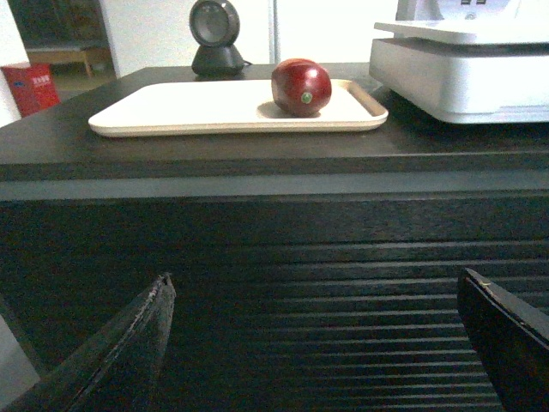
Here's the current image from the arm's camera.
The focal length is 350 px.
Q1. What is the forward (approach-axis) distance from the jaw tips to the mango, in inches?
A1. 11.3 inches

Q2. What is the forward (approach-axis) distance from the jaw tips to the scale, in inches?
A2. 8.8 inches

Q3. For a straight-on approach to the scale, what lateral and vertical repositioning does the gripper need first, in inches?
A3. 5.5 inches to the right / 1.1 inches up

